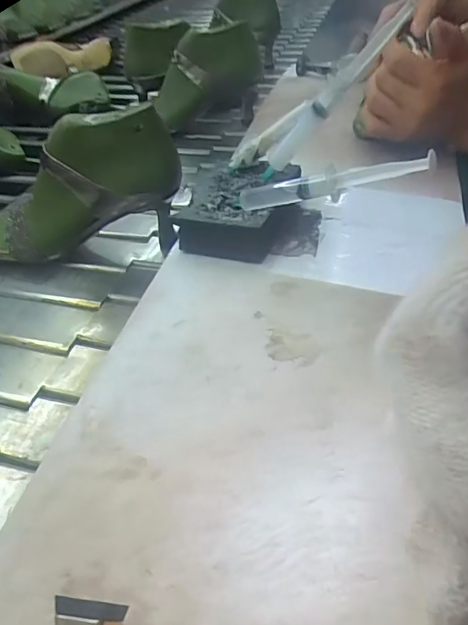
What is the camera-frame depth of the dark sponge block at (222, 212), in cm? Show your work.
Opposite edges: (172, 216), (293, 216)
True span parallel to the image plane ≈ 11.0 cm
Span in pixels = 293 − 172 = 121 px
Focal length ≈ 470 px
Distance from the camera = focal length × true span / span in pixels = 470 × 11.0 / 121 = 42.7 cm
